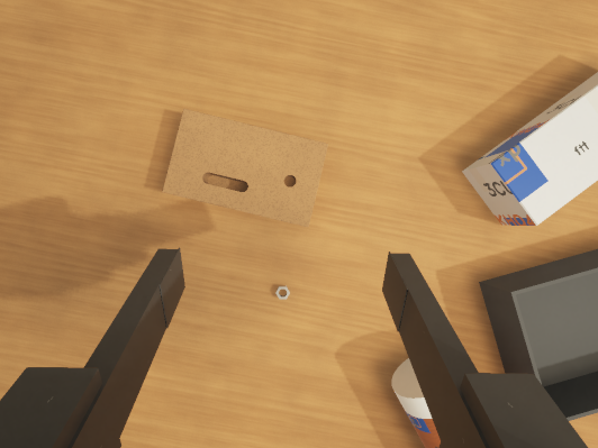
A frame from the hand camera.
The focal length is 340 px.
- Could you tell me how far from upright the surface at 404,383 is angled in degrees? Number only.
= 0
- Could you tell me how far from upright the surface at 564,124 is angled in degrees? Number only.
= 90
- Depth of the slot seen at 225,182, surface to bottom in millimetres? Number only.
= 17
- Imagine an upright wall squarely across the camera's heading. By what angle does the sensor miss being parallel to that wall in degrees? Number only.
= 88
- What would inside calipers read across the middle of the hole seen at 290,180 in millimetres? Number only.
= 9
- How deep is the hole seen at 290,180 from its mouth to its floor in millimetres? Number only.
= 9
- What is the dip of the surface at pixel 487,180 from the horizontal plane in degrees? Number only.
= 90
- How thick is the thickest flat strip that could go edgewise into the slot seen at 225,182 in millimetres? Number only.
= 9
